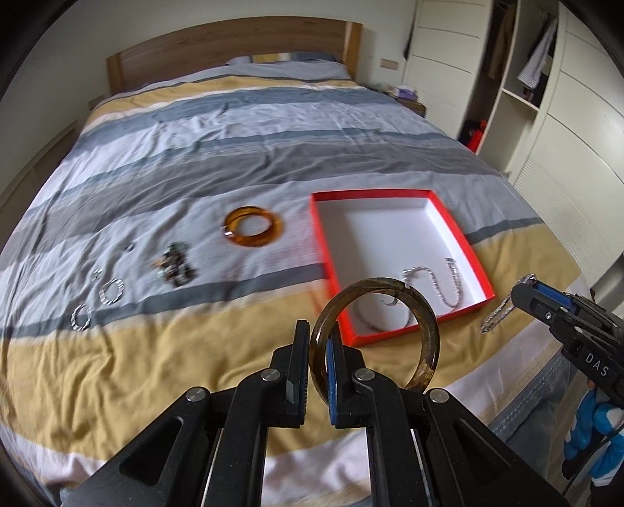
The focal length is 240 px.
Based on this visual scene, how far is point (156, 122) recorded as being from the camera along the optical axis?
655 millimetres

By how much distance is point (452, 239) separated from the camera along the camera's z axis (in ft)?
1.072

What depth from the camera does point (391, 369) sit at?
22.3 cm

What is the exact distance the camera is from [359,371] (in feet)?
0.263

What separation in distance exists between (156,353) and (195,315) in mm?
65

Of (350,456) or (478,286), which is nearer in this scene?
(350,456)

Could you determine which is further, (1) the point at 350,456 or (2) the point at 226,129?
(2) the point at 226,129

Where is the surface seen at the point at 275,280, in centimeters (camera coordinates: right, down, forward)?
(-4.9, 1.7, 28.0)

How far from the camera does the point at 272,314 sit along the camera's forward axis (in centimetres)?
25.0

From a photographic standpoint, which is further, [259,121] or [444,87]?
[444,87]

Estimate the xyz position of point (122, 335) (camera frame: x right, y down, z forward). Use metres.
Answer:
(-0.232, 0.083, 0.207)

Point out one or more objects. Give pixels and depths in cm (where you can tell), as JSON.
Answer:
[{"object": "wooden headboard", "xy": [234, 47]}, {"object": "dark bead bracelet", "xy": [176, 265]}, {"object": "orange bangle", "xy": [254, 226]}, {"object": "striped bedspread", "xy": [195, 156], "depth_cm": 45.8}, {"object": "red box", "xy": [324, 238]}, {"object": "silver chain", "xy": [458, 285]}]

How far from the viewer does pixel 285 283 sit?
0.278 m

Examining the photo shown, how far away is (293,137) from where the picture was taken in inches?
21.20

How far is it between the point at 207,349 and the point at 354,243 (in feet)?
0.743

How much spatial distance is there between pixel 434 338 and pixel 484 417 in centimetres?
18.6

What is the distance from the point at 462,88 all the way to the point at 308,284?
1.740 meters

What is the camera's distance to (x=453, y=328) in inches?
10.17
